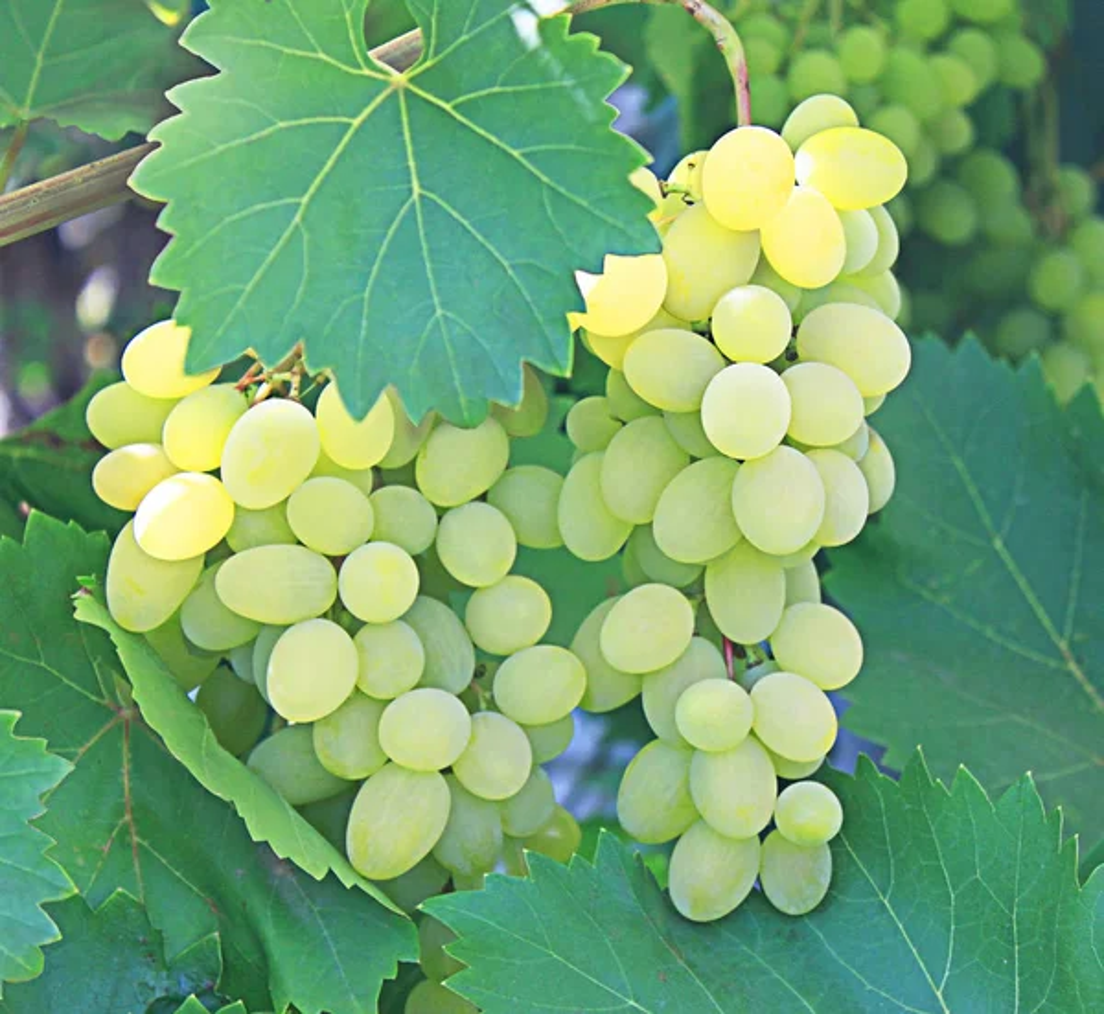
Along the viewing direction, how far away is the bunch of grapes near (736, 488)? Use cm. Somewhere near 56.5 cm.
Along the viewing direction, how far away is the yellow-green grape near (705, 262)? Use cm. Somewhere near 57.3 cm.
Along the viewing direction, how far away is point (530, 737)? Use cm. Somewhere near 59.7 cm.
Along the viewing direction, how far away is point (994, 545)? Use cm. Somewhere near 75.1 cm.
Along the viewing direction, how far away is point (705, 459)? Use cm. Somewhere near 57.8 cm.
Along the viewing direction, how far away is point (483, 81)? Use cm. Somewhere near 55.6 cm.
